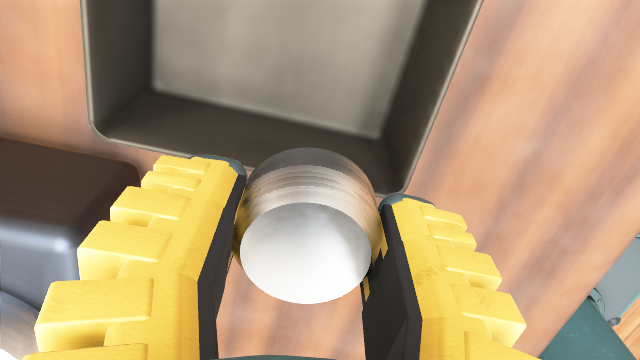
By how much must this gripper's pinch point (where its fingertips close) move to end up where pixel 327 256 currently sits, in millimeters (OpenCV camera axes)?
(6, 3, -10)

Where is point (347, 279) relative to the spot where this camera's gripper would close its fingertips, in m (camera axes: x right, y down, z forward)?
(0.012, 0.011, -0.006)

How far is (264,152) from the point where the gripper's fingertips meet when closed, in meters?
0.065

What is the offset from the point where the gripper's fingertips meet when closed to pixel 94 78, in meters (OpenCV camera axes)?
(-0.079, -0.055, 0.026)

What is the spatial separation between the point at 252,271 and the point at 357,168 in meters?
0.043

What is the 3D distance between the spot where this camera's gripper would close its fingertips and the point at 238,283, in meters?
0.174

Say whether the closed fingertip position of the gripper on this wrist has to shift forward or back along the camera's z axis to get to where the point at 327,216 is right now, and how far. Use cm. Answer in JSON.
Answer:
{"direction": "back", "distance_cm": 1.7}

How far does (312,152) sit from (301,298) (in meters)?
0.043

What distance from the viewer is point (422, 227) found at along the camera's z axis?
0.345ft

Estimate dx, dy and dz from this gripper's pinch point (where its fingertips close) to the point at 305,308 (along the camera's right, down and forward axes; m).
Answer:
(-0.006, 0.077, 0.168)

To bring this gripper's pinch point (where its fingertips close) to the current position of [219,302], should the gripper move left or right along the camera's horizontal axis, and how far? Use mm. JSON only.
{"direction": "left", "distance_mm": 22}

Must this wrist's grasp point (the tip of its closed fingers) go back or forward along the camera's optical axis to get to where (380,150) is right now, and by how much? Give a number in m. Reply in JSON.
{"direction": "forward", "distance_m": 0.084}

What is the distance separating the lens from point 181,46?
190 millimetres

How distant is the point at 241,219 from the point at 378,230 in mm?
38

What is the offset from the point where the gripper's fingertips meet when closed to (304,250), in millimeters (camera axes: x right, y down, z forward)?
(0, 2, -11)

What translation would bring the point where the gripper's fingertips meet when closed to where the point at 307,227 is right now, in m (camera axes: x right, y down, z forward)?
(0.001, -0.005, -0.015)

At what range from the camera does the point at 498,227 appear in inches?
9.73

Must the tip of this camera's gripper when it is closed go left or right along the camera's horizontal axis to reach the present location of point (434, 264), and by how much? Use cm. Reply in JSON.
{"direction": "right", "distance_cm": 3.2}

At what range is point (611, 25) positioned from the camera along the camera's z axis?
18.6 cm

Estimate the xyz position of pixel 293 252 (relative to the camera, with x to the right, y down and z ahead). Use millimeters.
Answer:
(-7, 20, 106)
